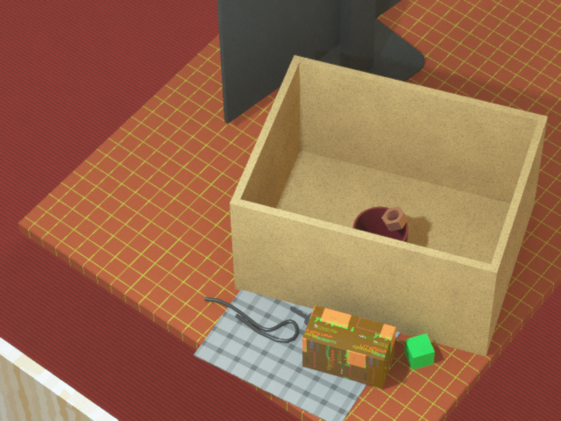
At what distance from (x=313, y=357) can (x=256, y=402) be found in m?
1.11

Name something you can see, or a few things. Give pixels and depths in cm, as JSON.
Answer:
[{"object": "box", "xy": [348, 346], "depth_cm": 278.3}, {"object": "nut", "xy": [393, 215], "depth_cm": 292.3}]

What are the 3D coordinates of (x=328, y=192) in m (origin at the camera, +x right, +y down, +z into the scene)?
(0.077, -0.029, 3.051)

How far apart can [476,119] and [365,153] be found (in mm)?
230

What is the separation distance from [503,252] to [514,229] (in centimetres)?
8.4

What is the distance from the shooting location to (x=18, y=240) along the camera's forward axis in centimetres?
417.4

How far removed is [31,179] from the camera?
4.28 m

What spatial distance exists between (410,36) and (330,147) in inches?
11.87

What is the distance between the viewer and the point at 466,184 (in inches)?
119.35

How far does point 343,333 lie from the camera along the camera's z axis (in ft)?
9.18

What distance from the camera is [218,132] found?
123.35 inches

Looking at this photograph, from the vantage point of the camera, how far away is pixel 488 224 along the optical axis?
3009mm

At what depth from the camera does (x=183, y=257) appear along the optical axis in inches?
117.45

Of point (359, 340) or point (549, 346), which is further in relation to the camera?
point (549, 346)

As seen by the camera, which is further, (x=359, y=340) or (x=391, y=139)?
(x=391, y=139)

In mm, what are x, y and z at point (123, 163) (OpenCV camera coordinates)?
(-256, -76, 3097)

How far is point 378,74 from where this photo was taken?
10.464 feet

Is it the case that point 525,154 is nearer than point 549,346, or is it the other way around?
point 525,154
